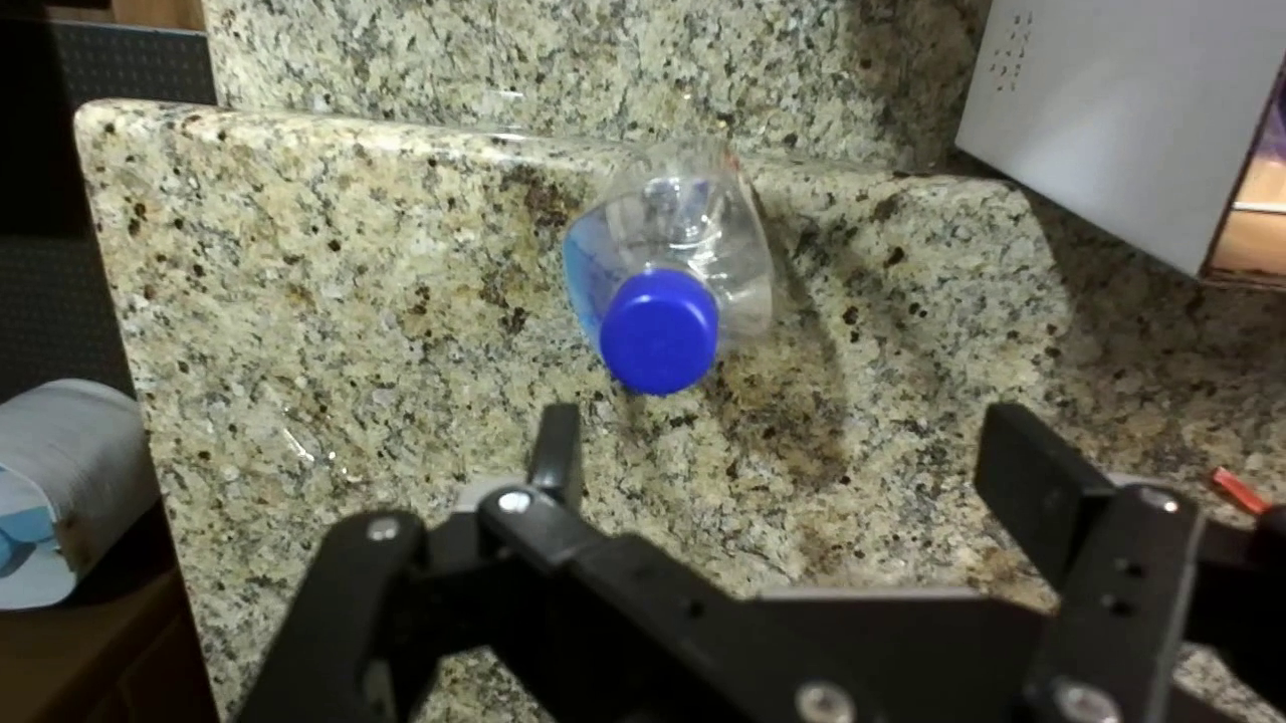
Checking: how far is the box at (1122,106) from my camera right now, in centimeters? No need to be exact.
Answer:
25 centimeters
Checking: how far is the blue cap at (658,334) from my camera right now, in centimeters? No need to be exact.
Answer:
18 centimeters
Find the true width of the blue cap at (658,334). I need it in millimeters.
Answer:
29 millimeters
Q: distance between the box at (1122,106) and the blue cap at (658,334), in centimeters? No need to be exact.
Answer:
19 centimeters
